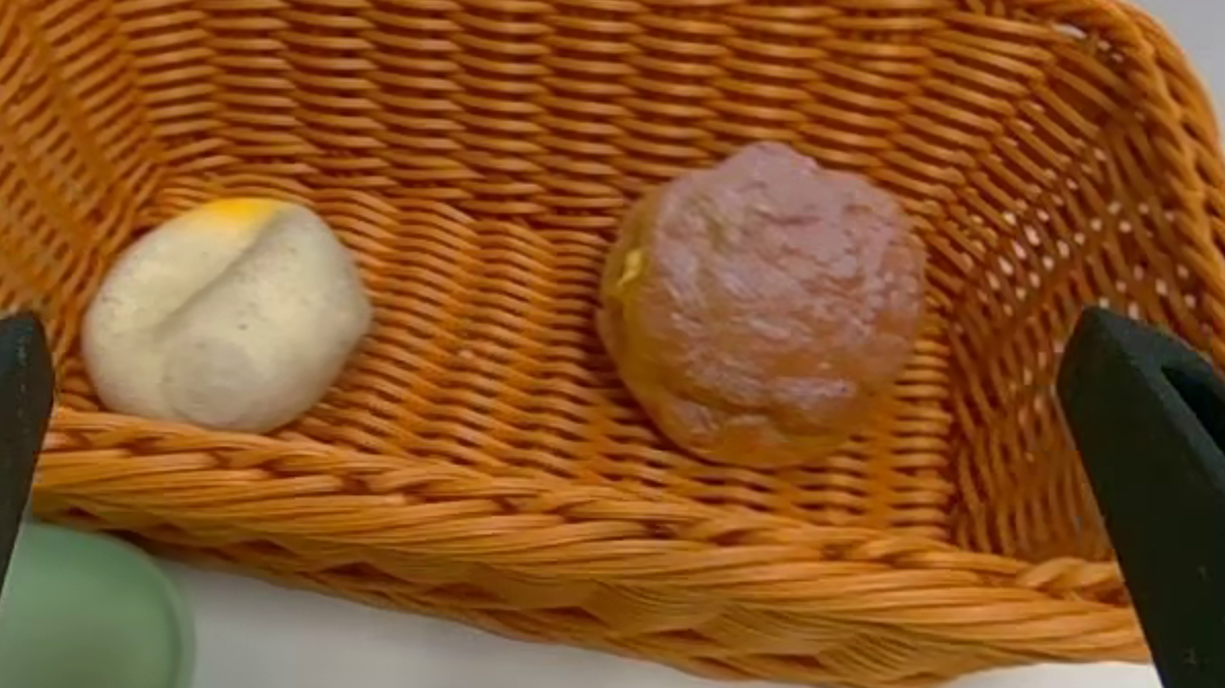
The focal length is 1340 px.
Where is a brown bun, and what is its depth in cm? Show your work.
Pixel: (767, 265)
Opposite edges: (614, 246), (903, 368)
Size in the image = sqrt((903 - 614)^2 + (368 - 246)^2) = 314 px
Physical size: about 7.1 cm
Distance = focal length * physical size / size in the image = 1340 * 7.1 / 314 = 30.3 cm
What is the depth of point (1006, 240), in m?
0.339
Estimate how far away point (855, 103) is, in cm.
34.6
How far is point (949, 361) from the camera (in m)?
0.348
